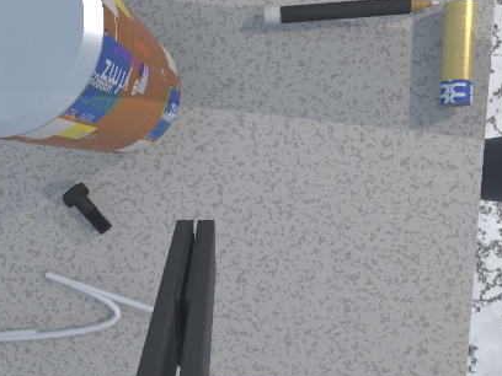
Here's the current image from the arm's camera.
Q: Is the battery located at <458, 53> positioned to the left or right of the gripper in this frame? Tell me briefly.
A: The battery located at <458, 53>? right.
Q: how far is the pen located at <343, 10> away from the gripper tips
Tell me briefly.
A: I'd put it at 16.4cm.
Q: how far ahead of the gripper tips is the can located at <26, 42> along its axis
Tell me briefly.
A: Estimated 2.5cm.
Q: remaining end effector advance to the bolt located at <86, 207>? Tell me briefly.
A: The bolt located at <86, 207> is 11.7cm ahead.
Q: The surface at <179, 141> left of the gripper? (yes/no)
A: Yes.
Q: Estimate the distance from the fingertips to the surface at <252, 267>. Tell me briefly.
A: The fingertips are 12.9cm from the surface at <252, 267>.
Q: How far to the side of the end effector does the bolt located at <86, 207> lie? Tell me briefly.
A: Around 6.5cm to the left.
